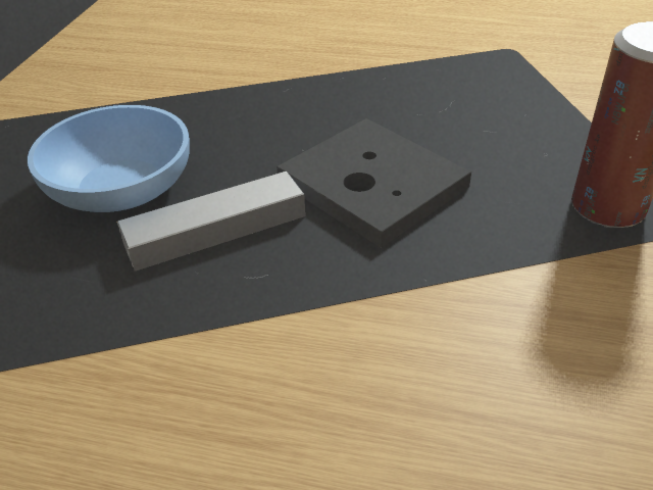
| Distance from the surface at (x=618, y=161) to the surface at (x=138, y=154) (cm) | 37 |
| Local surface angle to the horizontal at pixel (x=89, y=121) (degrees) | 83 |
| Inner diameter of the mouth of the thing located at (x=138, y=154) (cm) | 11 |
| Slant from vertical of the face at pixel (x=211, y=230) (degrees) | 0 |
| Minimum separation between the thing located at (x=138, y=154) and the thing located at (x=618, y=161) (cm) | 29 |
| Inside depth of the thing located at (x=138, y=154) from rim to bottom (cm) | 3 |
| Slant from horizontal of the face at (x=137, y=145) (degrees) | 38 |
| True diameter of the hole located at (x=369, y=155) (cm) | 1 |
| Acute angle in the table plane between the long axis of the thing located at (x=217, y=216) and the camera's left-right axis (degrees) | 26 |
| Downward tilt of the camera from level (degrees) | 41 |
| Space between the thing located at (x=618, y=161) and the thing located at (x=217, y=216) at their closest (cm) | 20 |
